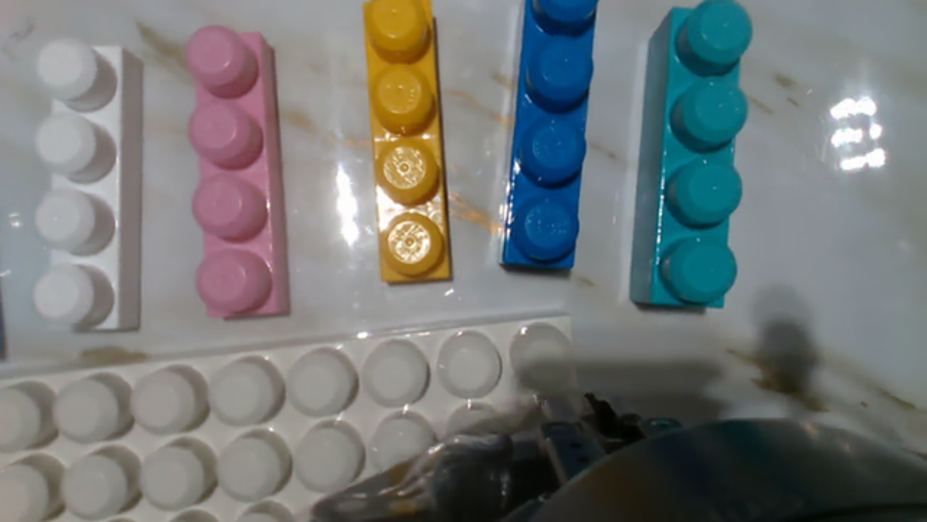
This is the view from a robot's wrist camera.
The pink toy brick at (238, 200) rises 3.9 centimeters from the tabletop.
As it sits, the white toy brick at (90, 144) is 3.7 centimeters tall.
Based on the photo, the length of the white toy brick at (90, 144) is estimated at 12.0 centimeters.
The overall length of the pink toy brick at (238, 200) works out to 12.1 centimeters.
